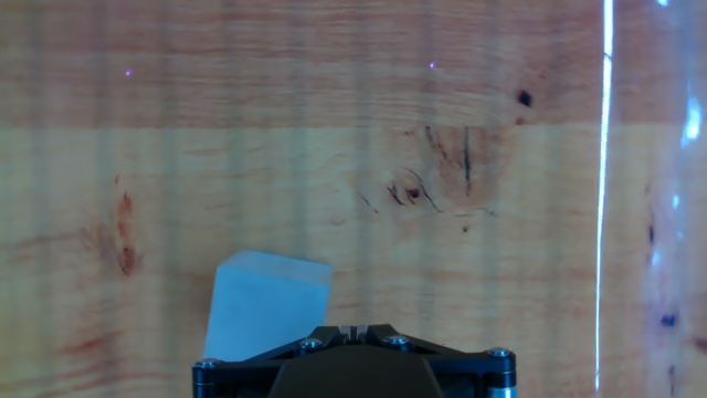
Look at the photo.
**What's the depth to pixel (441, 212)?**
Approx. 31cm.

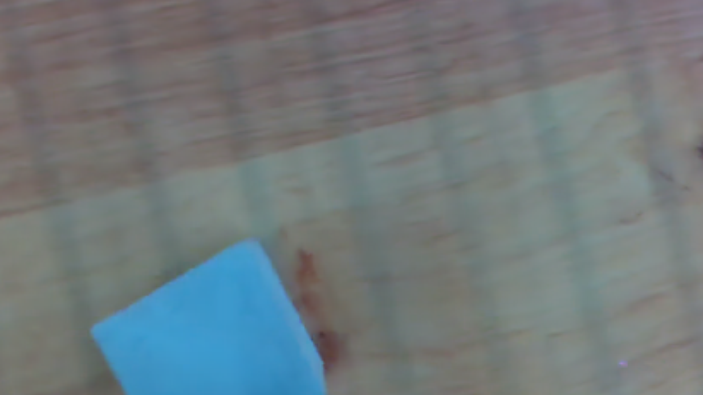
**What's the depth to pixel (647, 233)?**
Approx. 32cm.

